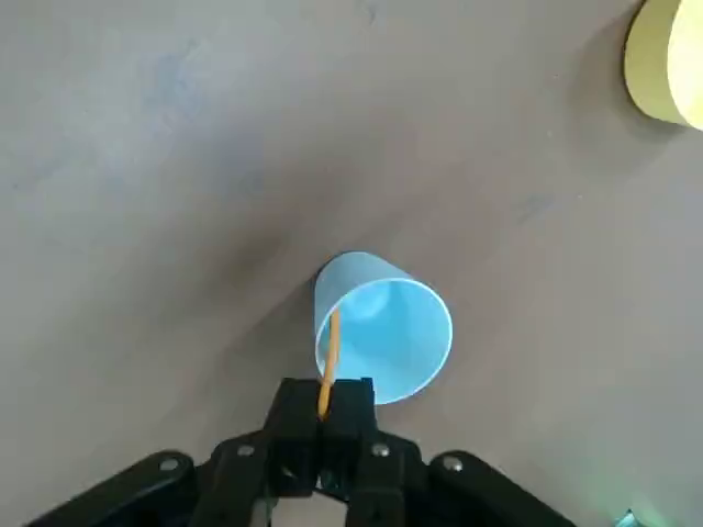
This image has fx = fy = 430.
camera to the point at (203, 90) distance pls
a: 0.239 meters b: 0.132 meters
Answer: a
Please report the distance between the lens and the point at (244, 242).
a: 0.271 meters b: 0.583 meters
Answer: a
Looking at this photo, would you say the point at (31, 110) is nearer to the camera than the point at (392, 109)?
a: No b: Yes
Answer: b
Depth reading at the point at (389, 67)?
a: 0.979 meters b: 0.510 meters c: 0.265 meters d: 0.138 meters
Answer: c
